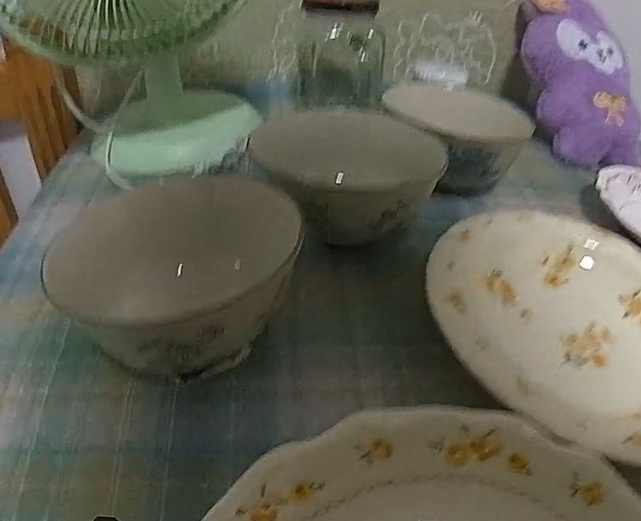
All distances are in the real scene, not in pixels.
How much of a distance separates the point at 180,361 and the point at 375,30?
0.374 meters

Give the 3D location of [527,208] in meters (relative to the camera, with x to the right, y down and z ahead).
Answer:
(0.177, -0.052, 0.424)

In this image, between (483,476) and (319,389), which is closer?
(483,476)

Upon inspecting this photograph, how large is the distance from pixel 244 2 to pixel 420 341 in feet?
0.948

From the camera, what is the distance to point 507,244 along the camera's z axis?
0.330 meters

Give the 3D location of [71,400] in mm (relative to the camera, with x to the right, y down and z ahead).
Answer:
(-131, 69, 245)

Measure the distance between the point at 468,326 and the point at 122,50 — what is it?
12.28 inches

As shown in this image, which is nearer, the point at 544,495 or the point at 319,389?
the point at 544,495

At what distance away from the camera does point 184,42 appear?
380mm

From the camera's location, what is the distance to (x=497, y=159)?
378mm

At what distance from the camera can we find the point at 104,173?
17.76 inches

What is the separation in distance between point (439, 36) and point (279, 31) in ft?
0.611

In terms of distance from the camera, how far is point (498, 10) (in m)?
0.559

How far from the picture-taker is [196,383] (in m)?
0.258

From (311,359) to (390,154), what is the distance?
16.8 cm

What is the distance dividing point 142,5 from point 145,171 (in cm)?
16.2

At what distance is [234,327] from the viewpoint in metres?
0.213

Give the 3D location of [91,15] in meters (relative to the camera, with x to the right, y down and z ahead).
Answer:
(-0.151, -0.183, 0.317)

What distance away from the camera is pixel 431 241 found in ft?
1.216

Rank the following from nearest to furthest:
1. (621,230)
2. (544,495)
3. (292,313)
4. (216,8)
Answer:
(544,495)
(292,313)
(216,8)
(621,230)

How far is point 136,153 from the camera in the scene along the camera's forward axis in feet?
1.473

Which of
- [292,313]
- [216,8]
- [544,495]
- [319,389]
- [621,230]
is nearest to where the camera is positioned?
[544,495]

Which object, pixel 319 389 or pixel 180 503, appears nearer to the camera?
pixel 180 503
